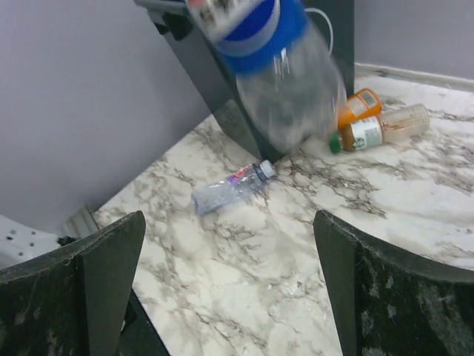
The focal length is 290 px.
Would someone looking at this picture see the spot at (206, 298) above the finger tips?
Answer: no
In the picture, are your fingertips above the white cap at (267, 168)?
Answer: no
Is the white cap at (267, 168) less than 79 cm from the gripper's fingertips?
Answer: yes
